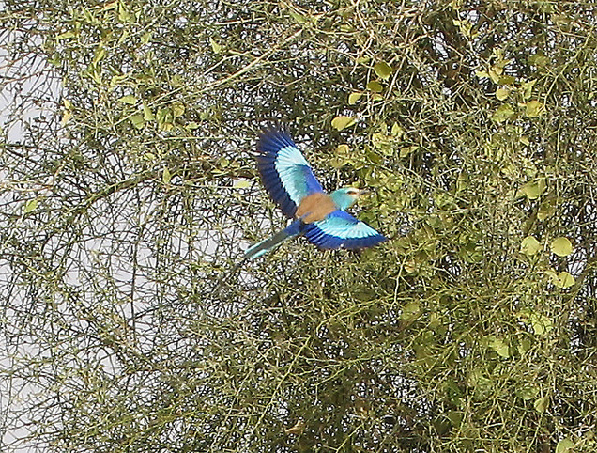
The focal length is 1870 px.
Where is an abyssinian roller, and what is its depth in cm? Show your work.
Position in the image: (307, 201)
Edges: (258, 143), (352, 248)
Span in the image = sqrt((352 - 258)**2 + (248 - 143)**2) = 141 px
Physical span ~ 29.0 cm
Depth = focal length * physical span / span in the image = 1870 * 29.0 / 141 = 384.6 cm
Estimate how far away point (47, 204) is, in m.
4.479
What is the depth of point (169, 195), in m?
4.349
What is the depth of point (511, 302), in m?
4.063
